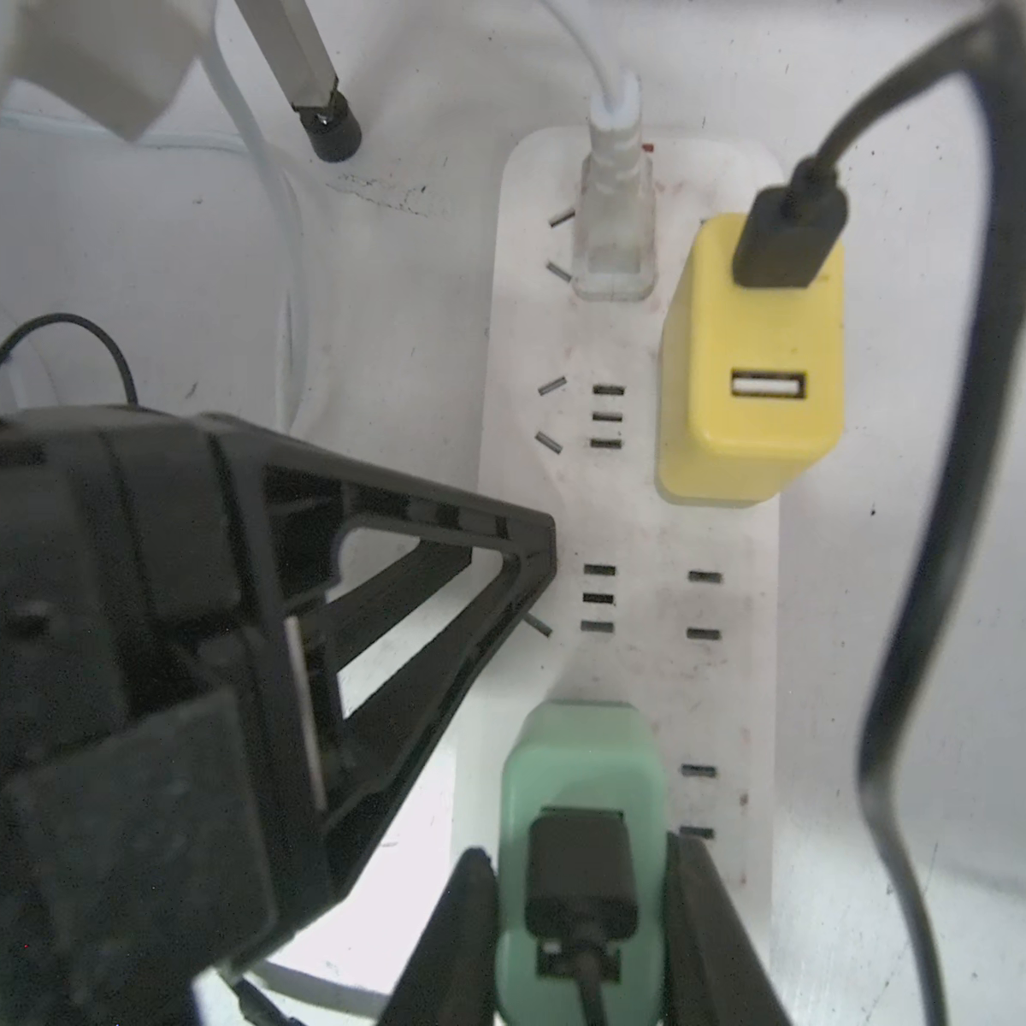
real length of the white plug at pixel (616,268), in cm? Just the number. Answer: 4.4
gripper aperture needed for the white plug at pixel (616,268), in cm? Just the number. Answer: 1.6
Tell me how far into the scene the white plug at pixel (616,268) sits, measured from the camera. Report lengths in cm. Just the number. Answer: 14.3
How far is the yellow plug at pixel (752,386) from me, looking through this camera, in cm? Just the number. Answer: 9.6
